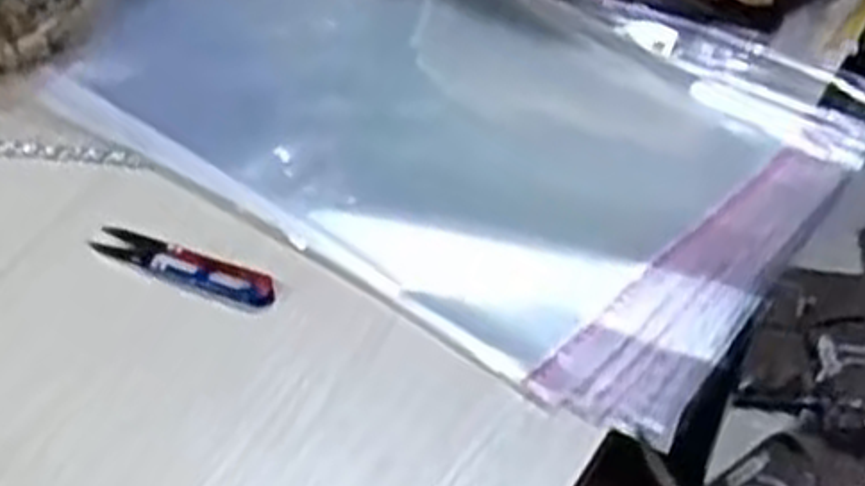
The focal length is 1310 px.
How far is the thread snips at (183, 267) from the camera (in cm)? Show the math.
Endpoints: (91, 241), (275, 300)
Physical size ≈ 10.1 cm
Size in the image = √((275 − 91)² + (300 − 241)²) = 193 px
Distance = focal length × physical size ÷ size in the image = 1310 × 10.1 ÷ 193 = 68.6 cm
